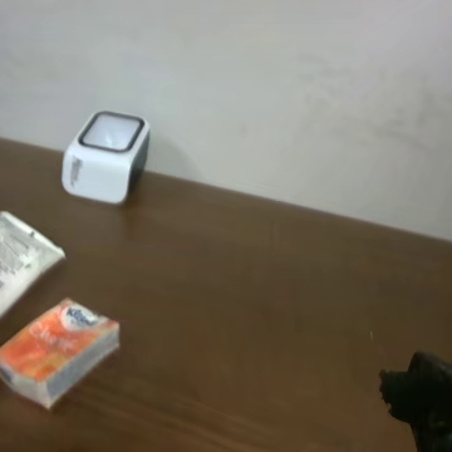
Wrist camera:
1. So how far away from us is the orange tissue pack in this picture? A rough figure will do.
0.29 metres
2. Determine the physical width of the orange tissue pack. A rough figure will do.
0.08 metres
